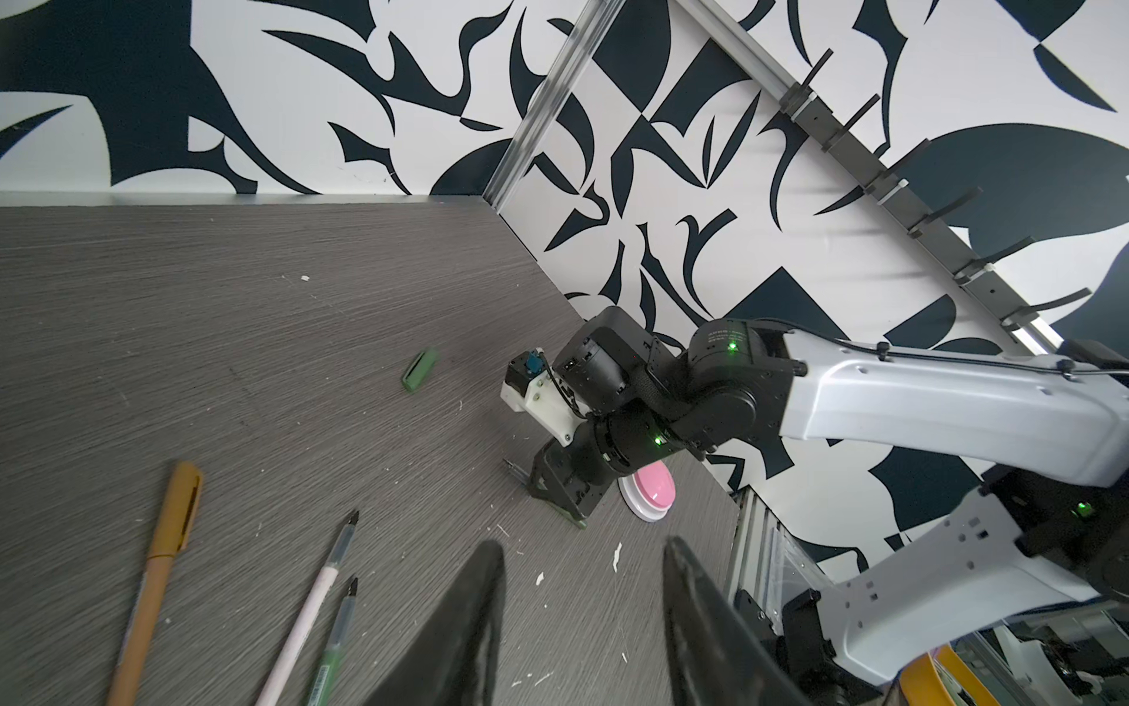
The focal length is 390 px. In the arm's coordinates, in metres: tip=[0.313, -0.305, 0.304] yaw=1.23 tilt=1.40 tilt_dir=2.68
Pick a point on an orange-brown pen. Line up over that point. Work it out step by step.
Orange-brown pen: pixel (159, 574)
Where the gripper would land: below the image
Gap right in the image ≈ -0.118 m
Gap up in the image ≈ 0.063 m
Image right, in the arm's axes = (cos(yaw), sin(yaw)) = (cos(1.23), sin(1.23)) = (0.334, 0.942)
Image up, in the arm's axes = (-sin(yaw), cos(yaw)) = (-0.942, 0.334)
Move = gap right × image right + gap up × image up = -0.118 × (0.334, 0.942) + 0.063 × (-0.942, 0.334) = (-0.099, -0.090) m
Goal = tip + move = (0.313, -0.305) + (-0.099, -0.090) = (0.214, -0.395) m
Length of the move = √((-0.099)² + (-0.090)²) = 0.134 m
Already lined up (within 0.02 m)? 0.134 ≥ 0.02, so no
